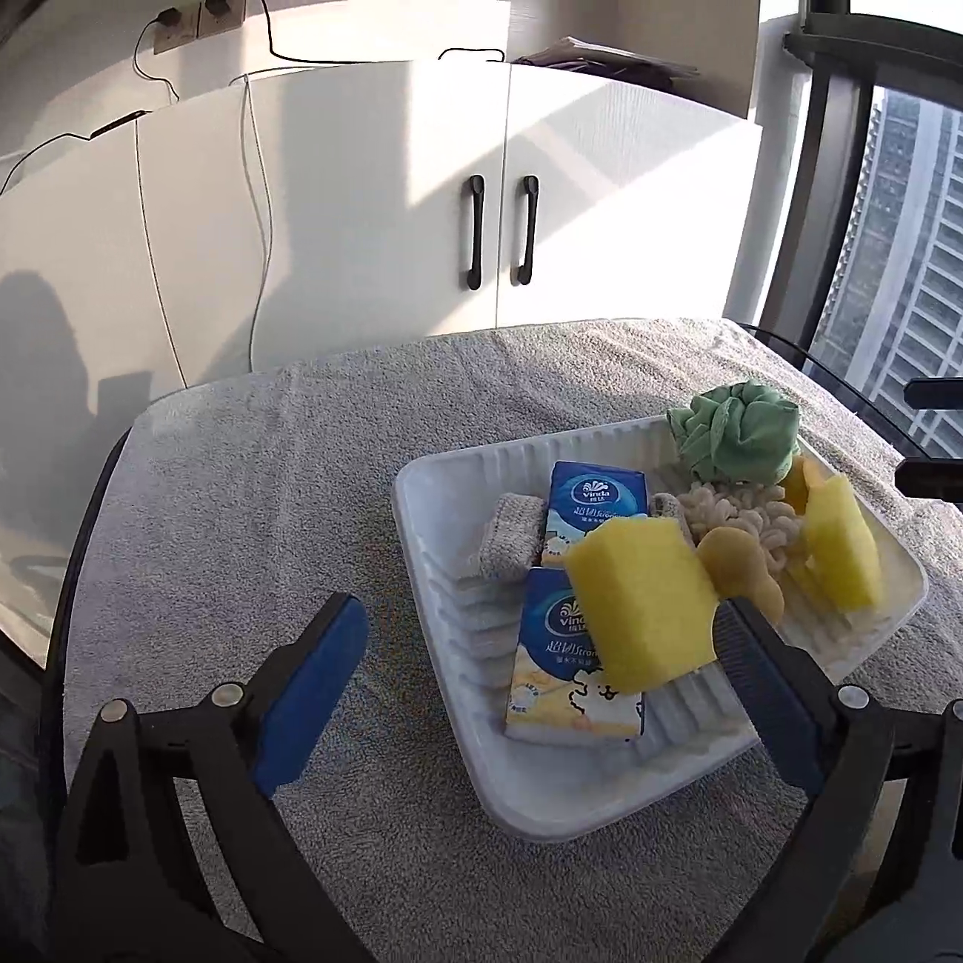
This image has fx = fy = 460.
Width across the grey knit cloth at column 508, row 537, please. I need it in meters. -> I'd estimate 0.028 m.
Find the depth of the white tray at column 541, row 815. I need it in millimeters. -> It's 120 mm away.
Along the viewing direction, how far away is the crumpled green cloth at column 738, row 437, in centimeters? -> Somewhere near 23.8 cm.
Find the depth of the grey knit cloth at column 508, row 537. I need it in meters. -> It's 0.216 m away.
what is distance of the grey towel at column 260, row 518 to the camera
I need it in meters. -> Around 0.239 m.
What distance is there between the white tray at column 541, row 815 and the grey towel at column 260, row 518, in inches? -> That's roughly 8.8 in.
